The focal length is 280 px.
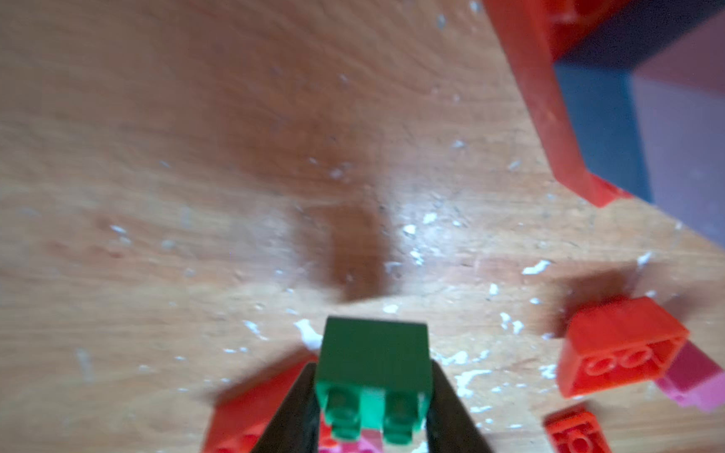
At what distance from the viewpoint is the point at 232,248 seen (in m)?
0.098

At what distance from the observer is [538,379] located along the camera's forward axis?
0.166 metres

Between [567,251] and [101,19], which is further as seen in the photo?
[567,251]

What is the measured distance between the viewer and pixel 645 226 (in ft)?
0.373

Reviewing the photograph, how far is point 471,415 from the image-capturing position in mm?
179

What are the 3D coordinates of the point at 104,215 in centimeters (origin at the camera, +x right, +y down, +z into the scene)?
(-7.9, -0.3, 8.7)

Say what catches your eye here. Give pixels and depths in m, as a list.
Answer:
- green brick (373, 345): 0.088 m

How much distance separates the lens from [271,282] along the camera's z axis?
4.23 inches

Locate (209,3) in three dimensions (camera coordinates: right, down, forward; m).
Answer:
(-0.035, -0.048, 0.063)

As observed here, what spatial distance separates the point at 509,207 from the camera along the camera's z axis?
0.332ft

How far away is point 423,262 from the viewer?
110mm

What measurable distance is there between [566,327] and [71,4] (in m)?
0.209

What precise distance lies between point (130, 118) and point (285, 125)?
4.0 cm

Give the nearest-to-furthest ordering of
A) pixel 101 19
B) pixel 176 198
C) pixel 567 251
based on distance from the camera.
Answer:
pixel 101 19
pixel 176 198
pixel 567 251

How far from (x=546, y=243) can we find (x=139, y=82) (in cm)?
14.3

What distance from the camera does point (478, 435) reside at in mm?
66

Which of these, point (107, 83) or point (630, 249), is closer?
point (107, 83)

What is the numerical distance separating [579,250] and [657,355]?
61 millimetres
